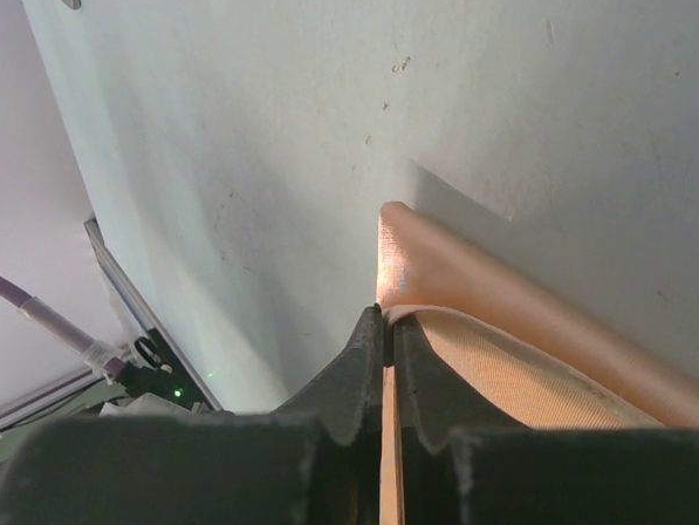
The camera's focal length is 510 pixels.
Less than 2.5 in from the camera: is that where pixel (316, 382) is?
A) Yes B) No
B)

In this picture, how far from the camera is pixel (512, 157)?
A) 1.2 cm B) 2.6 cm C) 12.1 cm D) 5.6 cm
C)

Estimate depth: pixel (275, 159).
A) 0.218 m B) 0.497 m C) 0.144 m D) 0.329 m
A)

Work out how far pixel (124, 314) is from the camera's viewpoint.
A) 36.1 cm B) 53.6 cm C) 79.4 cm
C)

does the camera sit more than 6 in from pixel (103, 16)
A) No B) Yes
B)

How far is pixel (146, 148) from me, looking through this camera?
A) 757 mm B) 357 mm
B)

